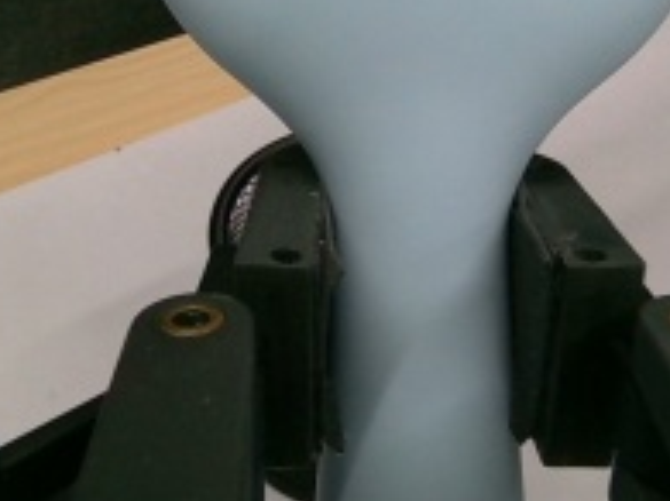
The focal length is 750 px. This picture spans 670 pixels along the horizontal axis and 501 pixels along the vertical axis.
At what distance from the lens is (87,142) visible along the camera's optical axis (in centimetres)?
39.9

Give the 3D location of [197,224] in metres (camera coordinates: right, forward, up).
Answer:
(-0.061, 0.339, 0.012)

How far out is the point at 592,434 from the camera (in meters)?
0.088

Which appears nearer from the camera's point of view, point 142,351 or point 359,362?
point 142,351

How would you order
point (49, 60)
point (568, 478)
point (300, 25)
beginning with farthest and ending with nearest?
1. point (49, 60)
2. point (568, 478)
3. point (300, 25)

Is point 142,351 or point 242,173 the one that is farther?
point 242,173

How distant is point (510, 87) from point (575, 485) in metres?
0.226

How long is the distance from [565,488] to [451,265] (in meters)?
0.211

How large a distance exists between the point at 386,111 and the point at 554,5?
0.021 meters

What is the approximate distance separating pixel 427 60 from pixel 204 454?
0.047 metres

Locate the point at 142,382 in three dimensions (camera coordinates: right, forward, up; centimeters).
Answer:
(-1.6, 6.4, -1.1)

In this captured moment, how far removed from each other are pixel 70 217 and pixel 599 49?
0.294 metres

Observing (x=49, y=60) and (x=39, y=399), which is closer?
(x=39, y=399)

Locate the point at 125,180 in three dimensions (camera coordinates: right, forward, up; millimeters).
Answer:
(-98, 354, 34)

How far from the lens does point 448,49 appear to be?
79 millimetres

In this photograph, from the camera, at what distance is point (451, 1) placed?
7.6 centimetres

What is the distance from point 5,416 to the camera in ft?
0.892

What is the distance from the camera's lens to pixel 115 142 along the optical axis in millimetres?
400

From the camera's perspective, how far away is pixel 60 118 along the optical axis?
40.9cm

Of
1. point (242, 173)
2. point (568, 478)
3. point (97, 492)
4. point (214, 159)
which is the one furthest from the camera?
point (214, 159)

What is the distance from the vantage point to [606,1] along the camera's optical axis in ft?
0.254

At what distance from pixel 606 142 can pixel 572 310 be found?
35.1cm

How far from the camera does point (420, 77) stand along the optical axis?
0.264 feet
